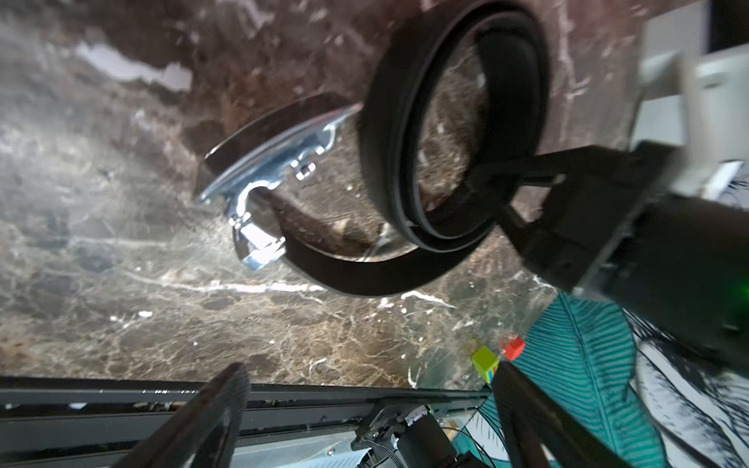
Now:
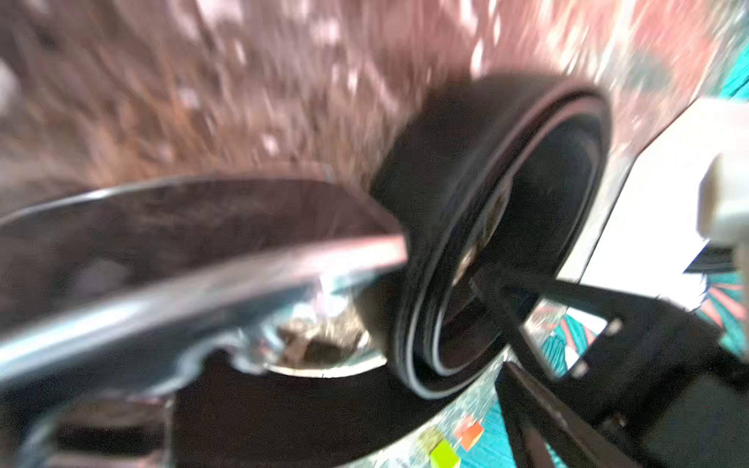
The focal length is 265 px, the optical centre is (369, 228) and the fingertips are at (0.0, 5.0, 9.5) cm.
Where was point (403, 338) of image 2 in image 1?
[392, 198]
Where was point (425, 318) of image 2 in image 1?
[407, 184]
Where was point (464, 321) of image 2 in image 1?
[459, 210]
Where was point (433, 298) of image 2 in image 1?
[408, 165]
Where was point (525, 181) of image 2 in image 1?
[494, 89]
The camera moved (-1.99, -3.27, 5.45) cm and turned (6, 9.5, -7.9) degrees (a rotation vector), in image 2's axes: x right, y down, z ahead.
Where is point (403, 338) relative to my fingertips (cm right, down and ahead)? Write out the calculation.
In image 1: (392, 198)
Lens distortion: small, but non-square pixels can throw off triangulation
Depth ≈ 8.2 cm
Right of the camera ≈ 1.1 cm
Down from the camera ≈ 3.2 cm
From the fingertips = (right, down, depth) − fingertips = (1.1, 3.2, 8.2) − (0.0, 5.0, 9.5) = (1.1, -1.8, -1.3) cm
Between the fingers? no
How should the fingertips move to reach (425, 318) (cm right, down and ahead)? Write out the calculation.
In image 1: (407, 184)
Lens distortion: small, but non-square pixels can throw off triangulation
Depth ≈ 8.0 cm
Right of the camera ≈ 1.7 cm
Down from the camera ≈ 2.5 cm
From the fingertips = (right, down, depth) − fingertips = (1.7, 2.5, 8.0) − (0.0, 5.0, 9.5) = (1.7, -2.5, -1.5) cm
Between the fingers? no
